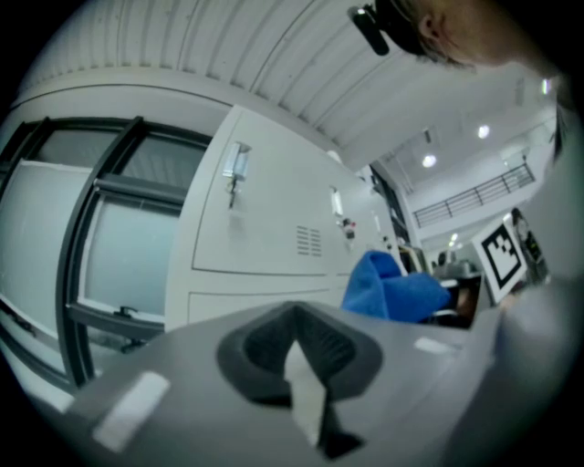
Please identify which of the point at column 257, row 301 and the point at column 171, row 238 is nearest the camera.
point at column 257, row 301
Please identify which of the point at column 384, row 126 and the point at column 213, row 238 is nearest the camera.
point at column 213, row 238
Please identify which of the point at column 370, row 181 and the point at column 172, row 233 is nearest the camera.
point at column 172, row 233
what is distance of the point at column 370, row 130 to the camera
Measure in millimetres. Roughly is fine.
1236
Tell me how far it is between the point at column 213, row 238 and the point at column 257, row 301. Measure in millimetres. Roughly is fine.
117
